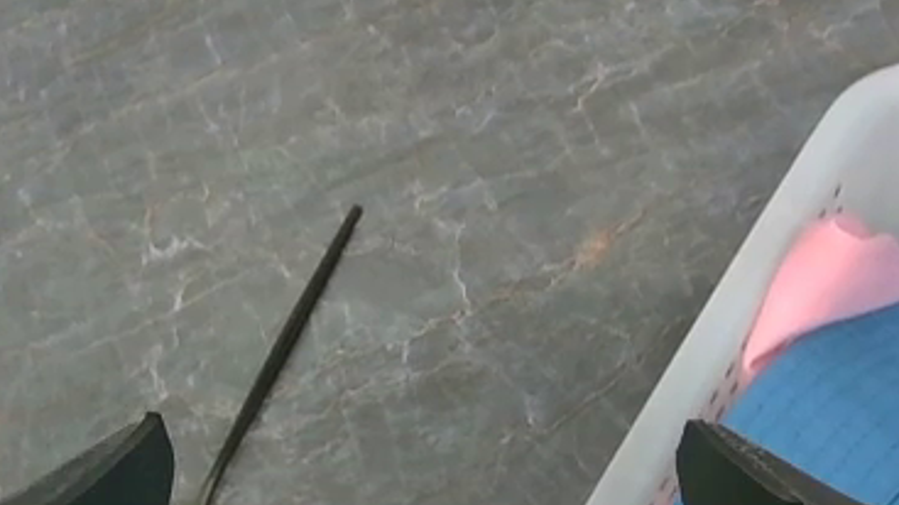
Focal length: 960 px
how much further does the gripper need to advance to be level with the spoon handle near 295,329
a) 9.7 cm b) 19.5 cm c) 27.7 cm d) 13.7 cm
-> b
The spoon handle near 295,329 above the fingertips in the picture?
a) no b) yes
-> b
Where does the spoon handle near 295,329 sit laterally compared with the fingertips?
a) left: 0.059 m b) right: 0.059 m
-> a
